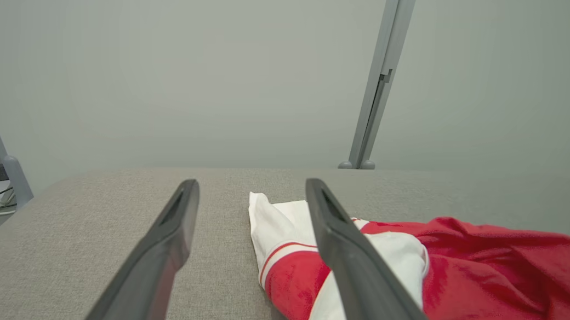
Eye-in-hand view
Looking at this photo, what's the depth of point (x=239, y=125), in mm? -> 722 millimetres
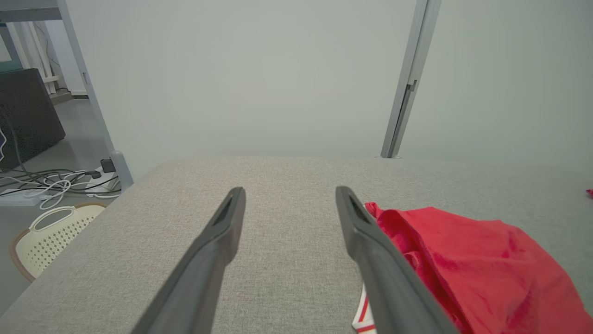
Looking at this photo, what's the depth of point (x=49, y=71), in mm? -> 2262 millimetres
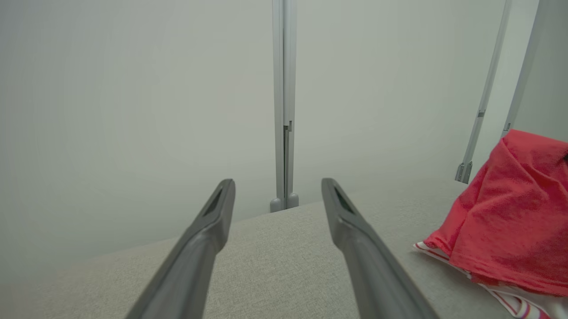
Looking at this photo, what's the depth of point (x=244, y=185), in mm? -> 699 millimetres
